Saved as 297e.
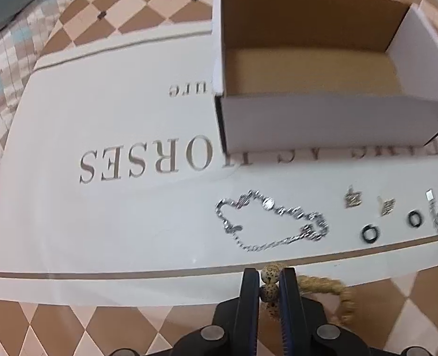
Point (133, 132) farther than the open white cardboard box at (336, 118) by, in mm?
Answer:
approx. 59 mm
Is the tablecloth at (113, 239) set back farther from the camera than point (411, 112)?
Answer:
yes
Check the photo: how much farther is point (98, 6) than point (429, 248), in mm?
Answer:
approx. 142 mm
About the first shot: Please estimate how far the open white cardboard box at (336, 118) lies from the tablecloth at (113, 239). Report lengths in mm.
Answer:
approx. 177 mm
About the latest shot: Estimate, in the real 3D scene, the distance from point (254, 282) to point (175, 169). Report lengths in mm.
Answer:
approx. 132 mm
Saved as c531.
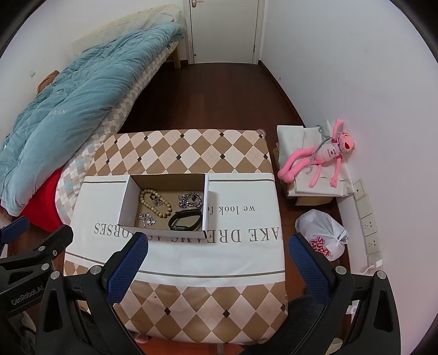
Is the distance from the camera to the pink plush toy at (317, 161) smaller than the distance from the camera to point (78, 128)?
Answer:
no
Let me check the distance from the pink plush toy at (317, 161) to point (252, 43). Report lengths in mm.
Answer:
approx. 1873 mm
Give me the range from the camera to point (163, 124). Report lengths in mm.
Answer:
approx. 1187 mm
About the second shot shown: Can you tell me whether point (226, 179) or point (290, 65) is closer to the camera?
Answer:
point (226, 179)
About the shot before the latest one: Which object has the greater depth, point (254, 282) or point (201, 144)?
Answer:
point (201, 144)
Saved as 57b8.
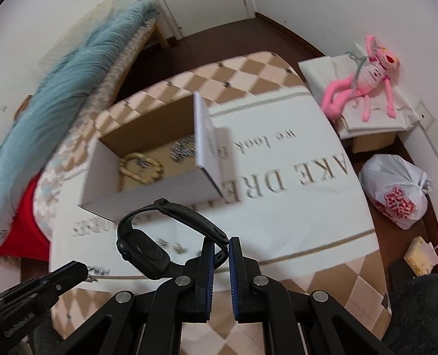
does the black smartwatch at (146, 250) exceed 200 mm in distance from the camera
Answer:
no
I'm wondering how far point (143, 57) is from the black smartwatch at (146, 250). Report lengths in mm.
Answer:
approx. 2403 mm
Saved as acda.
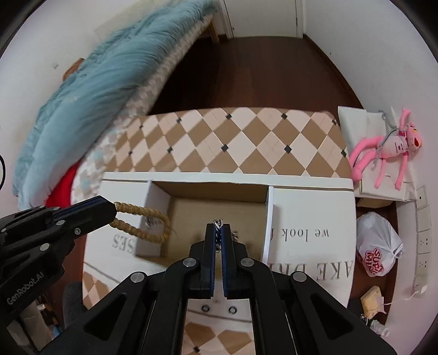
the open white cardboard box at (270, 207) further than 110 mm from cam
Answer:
yes
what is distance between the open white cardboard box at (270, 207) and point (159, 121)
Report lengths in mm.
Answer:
approx. 353 mm
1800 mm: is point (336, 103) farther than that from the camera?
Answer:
no
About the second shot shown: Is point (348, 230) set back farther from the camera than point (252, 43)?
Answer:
no
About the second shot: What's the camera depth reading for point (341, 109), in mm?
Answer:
approx. 636 mm
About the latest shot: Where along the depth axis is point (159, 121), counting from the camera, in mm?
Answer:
approx. 398 mm
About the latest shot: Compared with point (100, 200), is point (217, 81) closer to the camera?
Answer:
no
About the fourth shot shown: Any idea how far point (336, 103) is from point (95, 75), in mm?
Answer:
approx. 1300 mm
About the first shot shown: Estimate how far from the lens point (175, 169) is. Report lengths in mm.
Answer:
approx. 218 mm
